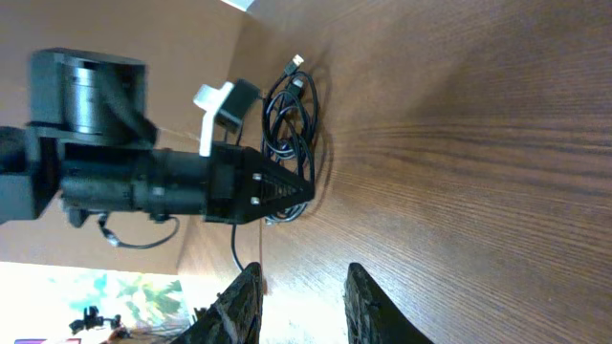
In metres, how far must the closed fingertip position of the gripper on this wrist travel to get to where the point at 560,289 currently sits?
0.135

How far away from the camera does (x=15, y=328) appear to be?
5.684 feet

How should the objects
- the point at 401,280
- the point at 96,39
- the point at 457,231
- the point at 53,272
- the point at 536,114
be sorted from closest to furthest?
the point at 536,114, the point at 457,231, the point at 401,280, the point at 96,39, the point at 53,272

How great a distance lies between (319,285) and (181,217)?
69.3 centimetres

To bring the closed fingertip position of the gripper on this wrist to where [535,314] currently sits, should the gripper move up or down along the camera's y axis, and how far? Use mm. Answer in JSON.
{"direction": "down", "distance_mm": 37}

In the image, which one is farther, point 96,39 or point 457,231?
point 96,39

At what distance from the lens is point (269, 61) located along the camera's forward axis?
617mm

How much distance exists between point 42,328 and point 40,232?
1.581m

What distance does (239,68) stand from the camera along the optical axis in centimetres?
82.0

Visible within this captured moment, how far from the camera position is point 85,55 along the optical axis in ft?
0.763

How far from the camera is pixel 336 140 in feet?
1.129

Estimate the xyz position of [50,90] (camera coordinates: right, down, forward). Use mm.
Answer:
(-182, -58, 221)

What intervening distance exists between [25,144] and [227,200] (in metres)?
0.156

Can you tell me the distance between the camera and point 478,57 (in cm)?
21.3

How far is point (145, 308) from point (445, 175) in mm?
2383

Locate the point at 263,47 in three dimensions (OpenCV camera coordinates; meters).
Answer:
(-0.087, -0.269, 0.673)

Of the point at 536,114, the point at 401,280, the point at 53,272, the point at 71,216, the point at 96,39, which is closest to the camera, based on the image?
the point at 536,114

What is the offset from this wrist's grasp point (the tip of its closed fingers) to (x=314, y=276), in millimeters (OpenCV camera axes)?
(11, 75, 225)

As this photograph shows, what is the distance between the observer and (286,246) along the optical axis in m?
0.385

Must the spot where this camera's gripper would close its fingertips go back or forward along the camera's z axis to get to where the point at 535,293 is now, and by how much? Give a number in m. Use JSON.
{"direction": "forward", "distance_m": 0.059}

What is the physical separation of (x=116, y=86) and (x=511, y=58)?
276mm

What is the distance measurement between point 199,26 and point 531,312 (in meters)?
0.958

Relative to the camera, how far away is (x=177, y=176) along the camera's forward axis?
0.826ft

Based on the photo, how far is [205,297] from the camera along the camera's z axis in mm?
612

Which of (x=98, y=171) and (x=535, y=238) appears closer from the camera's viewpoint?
(x=535, y=238)

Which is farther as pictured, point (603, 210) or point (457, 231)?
point (457, 231)

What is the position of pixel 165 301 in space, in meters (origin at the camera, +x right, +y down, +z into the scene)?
(-0.954, 0.909, 2.141)
